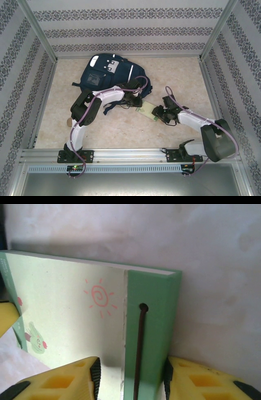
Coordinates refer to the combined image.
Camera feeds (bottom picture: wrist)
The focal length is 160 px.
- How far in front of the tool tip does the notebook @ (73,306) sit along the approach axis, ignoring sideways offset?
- The approach-axis offset between the TCP and the notebook @ (73,306) is 1.7 cm.
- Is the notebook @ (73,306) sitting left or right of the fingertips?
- With the gripper as reference, the notebook @ (73,306) sits to the left.
